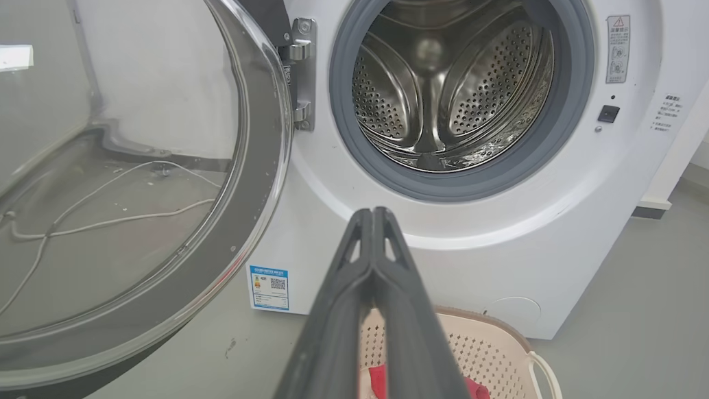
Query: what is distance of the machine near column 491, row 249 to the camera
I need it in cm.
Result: 54 cm or so.
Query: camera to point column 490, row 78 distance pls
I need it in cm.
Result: Estimated at 74 cm.
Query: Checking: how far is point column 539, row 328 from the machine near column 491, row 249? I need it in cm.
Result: They're about 24 cm apart.
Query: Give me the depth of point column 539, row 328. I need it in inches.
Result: I'd estimate 25 in.
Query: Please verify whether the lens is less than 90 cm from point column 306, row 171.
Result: yes
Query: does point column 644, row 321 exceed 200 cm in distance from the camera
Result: no
